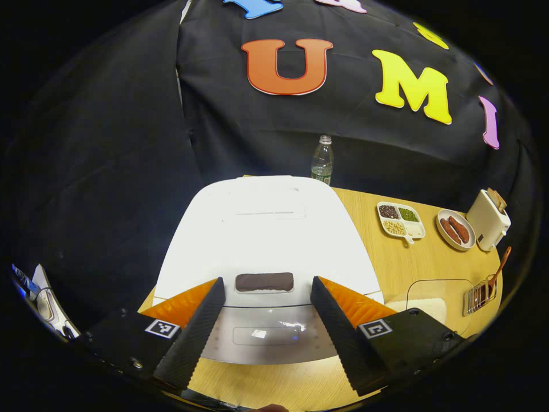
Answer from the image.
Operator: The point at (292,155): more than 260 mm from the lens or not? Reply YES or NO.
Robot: YES
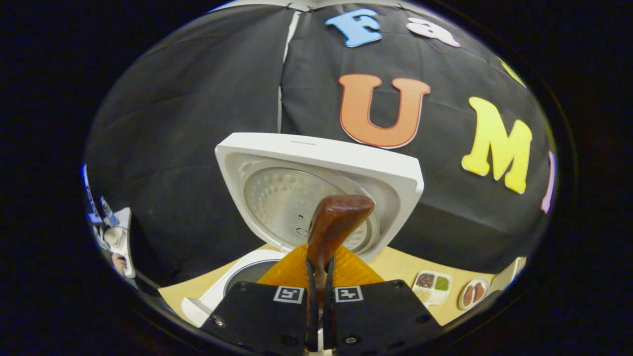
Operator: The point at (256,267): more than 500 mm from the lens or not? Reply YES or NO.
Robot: NO
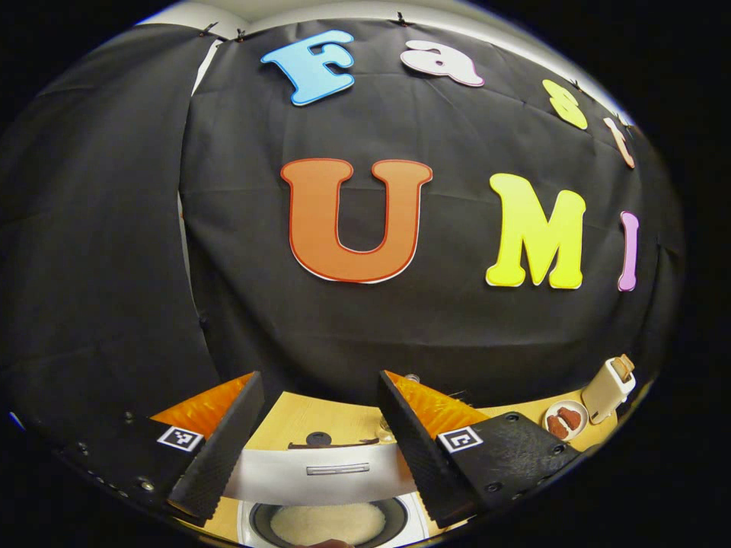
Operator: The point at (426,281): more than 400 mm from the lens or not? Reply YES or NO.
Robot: YES
